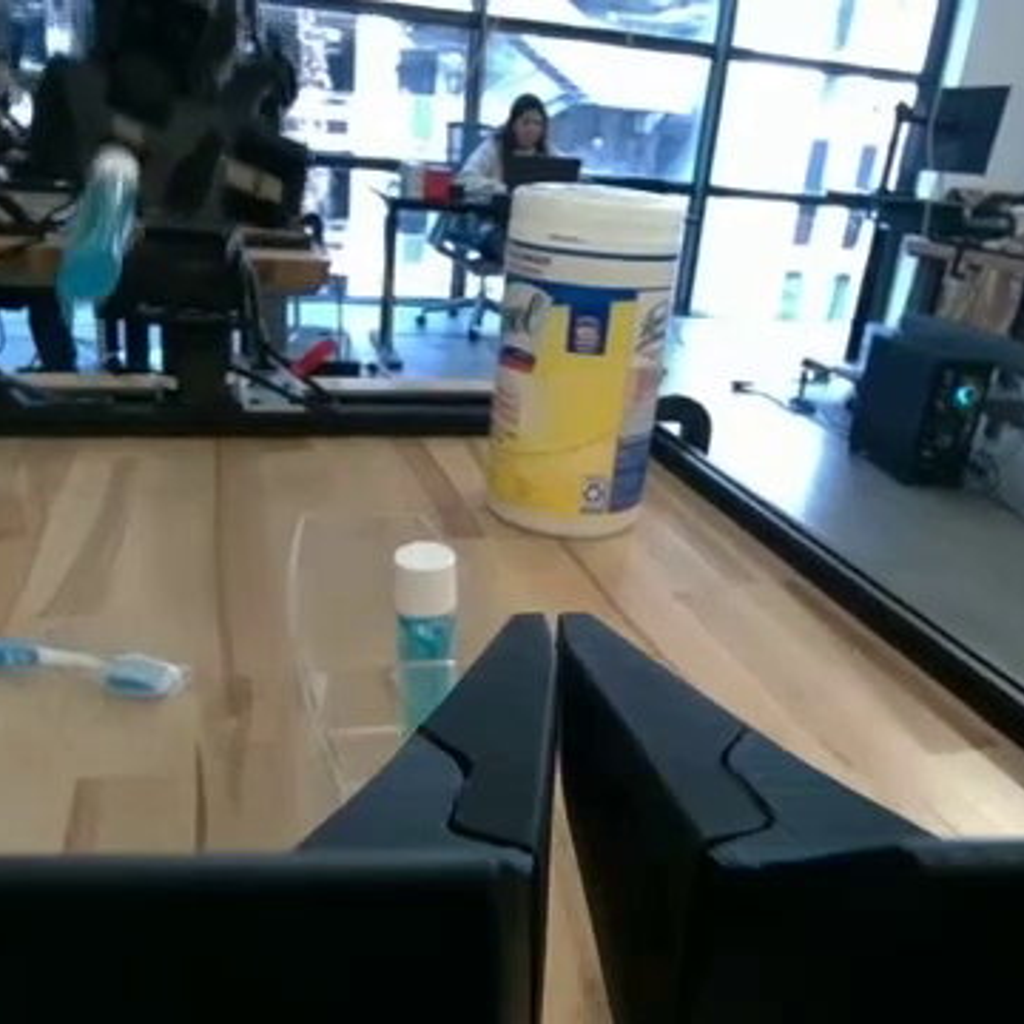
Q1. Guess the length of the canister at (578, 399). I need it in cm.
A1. 21.0

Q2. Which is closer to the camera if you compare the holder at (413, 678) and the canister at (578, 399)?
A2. holder

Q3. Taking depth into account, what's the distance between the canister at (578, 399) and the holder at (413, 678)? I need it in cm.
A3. 25.4

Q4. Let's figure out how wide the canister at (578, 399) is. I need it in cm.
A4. 10.4

